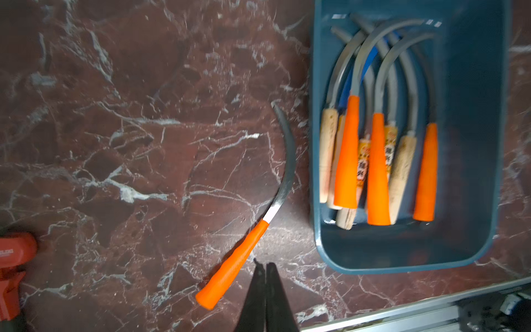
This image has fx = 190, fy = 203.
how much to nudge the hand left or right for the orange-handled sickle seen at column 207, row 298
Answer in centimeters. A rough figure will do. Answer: Roughly 8 cm to the left for the orange-handled sickle seen at column 207, row 298.
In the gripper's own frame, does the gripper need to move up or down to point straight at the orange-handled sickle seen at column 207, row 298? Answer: In the gripper's own frame, the vertical direction toward the orange-handled sickle seen at column 207, row 298 is down.
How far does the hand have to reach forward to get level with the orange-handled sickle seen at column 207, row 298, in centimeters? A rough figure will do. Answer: It's 10 cm.
